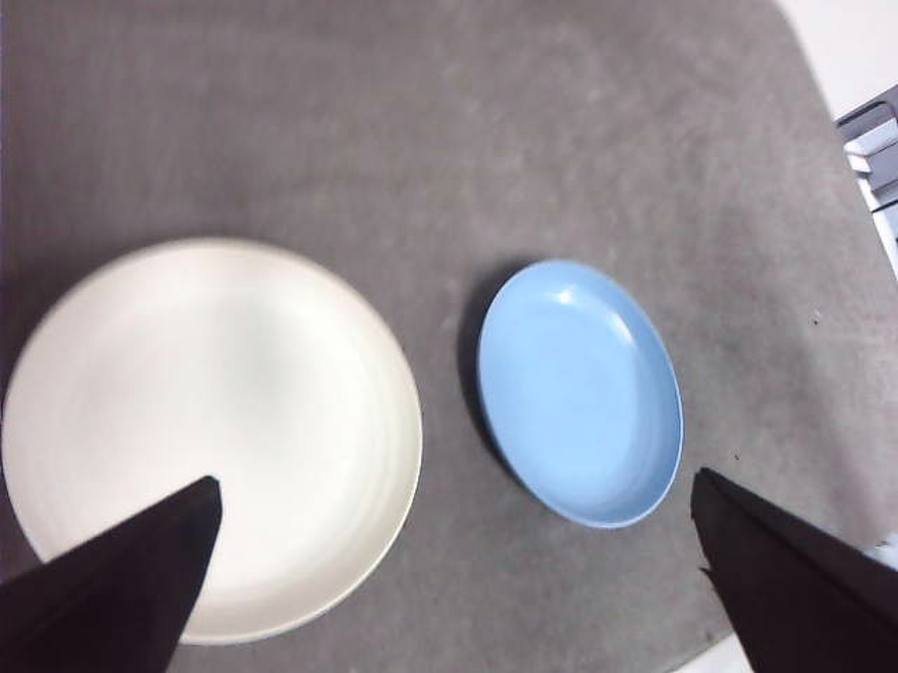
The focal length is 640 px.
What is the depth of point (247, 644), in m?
0.322
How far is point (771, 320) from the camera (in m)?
0.699
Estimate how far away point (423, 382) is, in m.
0.424
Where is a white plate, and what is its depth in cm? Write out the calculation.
Pixel: (211, 435)
Opposite edges: (37, 328), (395, 539)
Span in the image = sqrt((395 - 37)^2 + (539 - 328)^2) = 416 px
Physical span ≈ 20.5 cm
Distance = focal length * physical span / span in the image = 640 * 20.5 / 416 = 31.5 cm
